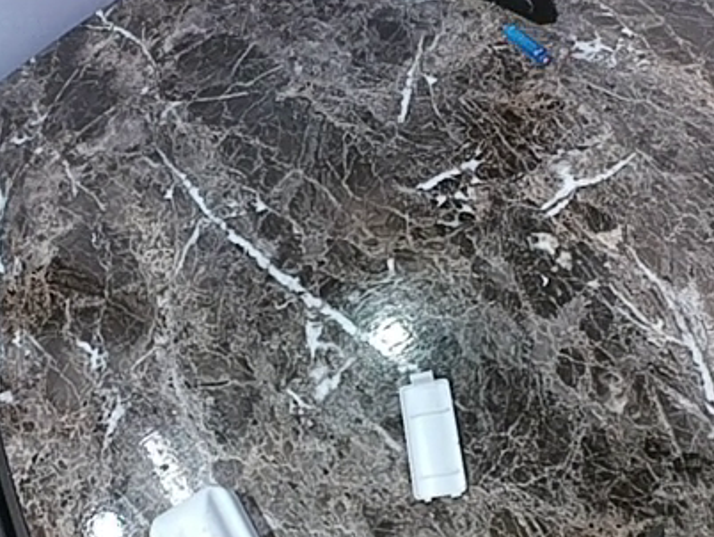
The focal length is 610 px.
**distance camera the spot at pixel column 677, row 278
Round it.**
28 cm

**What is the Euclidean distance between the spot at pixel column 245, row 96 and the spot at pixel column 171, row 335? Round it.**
18 cm

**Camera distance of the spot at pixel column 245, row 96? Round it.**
42 cm

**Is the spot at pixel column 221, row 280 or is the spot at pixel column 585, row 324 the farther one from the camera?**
the spot at pixel column 221, row 280

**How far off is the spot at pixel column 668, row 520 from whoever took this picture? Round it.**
23 cm

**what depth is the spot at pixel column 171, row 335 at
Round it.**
33 cm

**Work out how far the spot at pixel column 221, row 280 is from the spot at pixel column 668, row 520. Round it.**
27 cm

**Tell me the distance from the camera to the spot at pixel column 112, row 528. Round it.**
28 cm

